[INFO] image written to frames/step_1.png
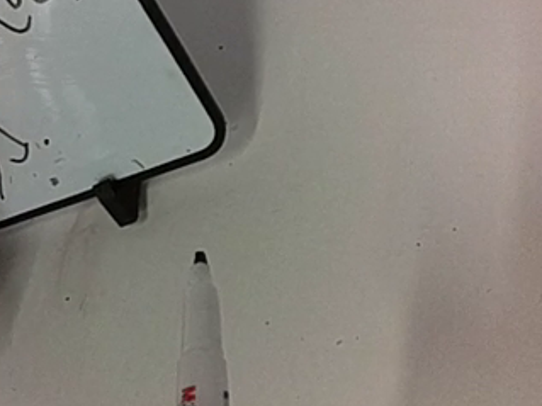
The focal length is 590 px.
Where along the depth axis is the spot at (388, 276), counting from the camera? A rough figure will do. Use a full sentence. The spot at (388, 276) has a depth from the camera of 28 cm.
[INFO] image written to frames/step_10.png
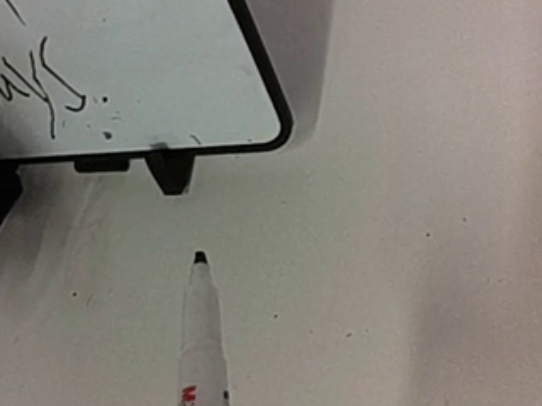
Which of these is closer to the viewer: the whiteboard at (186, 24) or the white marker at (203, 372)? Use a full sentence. Comparing how far the whiteboard at (186, 24) and the white marker at (203, 372) are from the camera, the nearer is the white marker.
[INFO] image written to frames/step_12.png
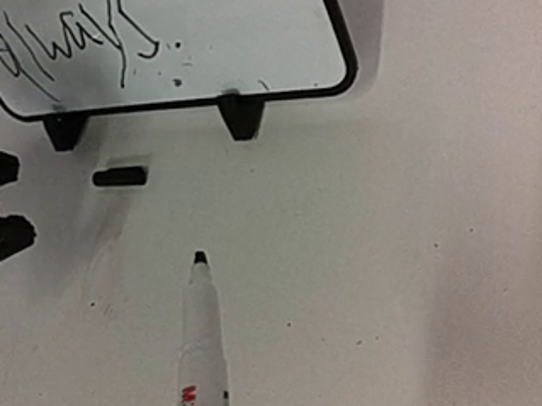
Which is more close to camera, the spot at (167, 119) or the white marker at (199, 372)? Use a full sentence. Between the spot at (167, 119) and the white marker at (199, 372), the lens is nearest to the white marker at (199, 372).
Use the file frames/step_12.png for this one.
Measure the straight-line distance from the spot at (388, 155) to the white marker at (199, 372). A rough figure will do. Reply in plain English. Straight-line distance, the spot at (388, 155) to the white marker at (199, 372): 23 cm.
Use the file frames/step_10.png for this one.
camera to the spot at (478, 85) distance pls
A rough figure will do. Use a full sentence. The spot at (478, 85) appears at a camera distance of 29 cm.
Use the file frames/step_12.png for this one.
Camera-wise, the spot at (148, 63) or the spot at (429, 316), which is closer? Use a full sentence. Between the spot at (429, 316) and the spot at (148, 63), the nearer to the camera turns out to be the spot at (429, 316).
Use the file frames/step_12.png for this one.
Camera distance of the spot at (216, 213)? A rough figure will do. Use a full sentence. The spot at (216, 213) sits 35 cm from the camera.
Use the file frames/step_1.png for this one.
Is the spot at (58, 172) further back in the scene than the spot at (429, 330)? Yes.
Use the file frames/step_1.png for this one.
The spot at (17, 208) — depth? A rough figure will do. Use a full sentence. From where the picture was taken, the spot at (17, 208) is about 35 cm away.
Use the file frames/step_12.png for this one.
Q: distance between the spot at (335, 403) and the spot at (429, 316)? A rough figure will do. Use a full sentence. Taking depth into account, the spot at (335, 403) and the spot at (429, 316) are 6 cm apart.
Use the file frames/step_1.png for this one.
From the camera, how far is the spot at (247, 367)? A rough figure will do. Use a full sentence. The estimated depth of the spot at (247, 367) from the camera is 29 cm.
